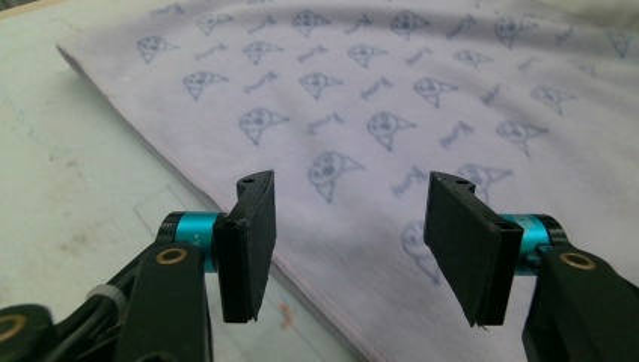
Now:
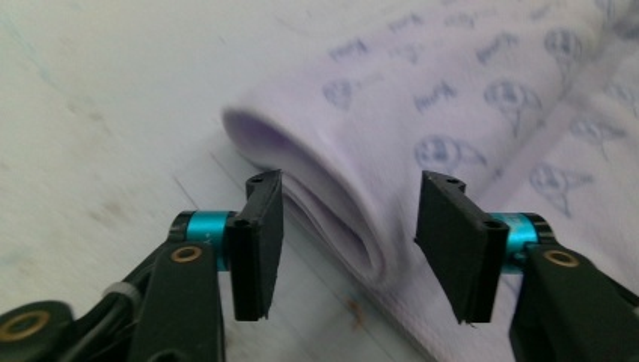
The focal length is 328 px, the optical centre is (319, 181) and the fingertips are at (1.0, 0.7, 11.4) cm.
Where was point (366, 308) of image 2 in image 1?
[297, 309]
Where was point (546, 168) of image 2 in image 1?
[471, 169]
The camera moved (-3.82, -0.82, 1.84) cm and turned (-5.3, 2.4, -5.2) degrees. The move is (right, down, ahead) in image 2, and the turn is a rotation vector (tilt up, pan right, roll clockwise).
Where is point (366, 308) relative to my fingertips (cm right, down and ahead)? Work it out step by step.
Match in image 1: (297, 309)
Lens distortion: small
Corrected for the turn = (297, 309) rotated by (5.3, -2.4, 5.2) degrees = (274, 273)
Shift in x = 274 - 366 = -92 px
Pixels from centre = 274 - 319 = -45 px
Depth = (focal length * move right - pixels from centre * move ahead) / shift = (328 * (-3.82) - (-45) * 1.84) / (-92) = (-1252.96 - (-82.8)) / (-92) = -1170.16 / (-92) = 12.7 cm
Right of the camera = (x - centre x) * depth / focal length = (366 - 319) * 12.7 / 328 = 1.8 cm
Down from the camera = (y - centre y) * depth / focal length = (308 - 181) * 12.7 / 328 = 4.9 cm
From the fingertips = (right, down, depth) - fingertips = (1.8, 4.9, 12.7) - (1.0, 0.7, 11.4) = (0.8, 4.2, 1.3) cm
Between the fingers? no
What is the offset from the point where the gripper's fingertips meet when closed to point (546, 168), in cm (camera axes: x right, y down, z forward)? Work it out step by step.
Match in image 1: (471, 169)
Lens distortion: small
Corrected for the turn = (471, 169) rotated by (5.3, -2.4, 5.2) degrees = (457, 152)
Shift in x = 457 - 546 = -89 px
Pixels from centre = 457 - 319 = 138 px
Depth = (focal length * move right - pixels from centre * move ahead) / shift = (328 * (-3.82) - 138 * 1.84) / (-89) = (-1252.96 - 253.92) / (-89) = -1506.88 / (-89) = 16.9 cm
Right of the camera = (x - centre x) * depth / focal length = (546 - 319) * 16.9 / 328 = 11.7 cm
Down from the camera = (y - centre y) * depth / focal length = (168 - 181) * 16.9 / 328 = -0.7 cm
From the fingertips = (right, down, depth) - fingertips = (11.7, -0.7, 16.9) - (1.0, 0.7, 11.4) = (10.7, -1.4, 5.5) cm
Between the fingers? no
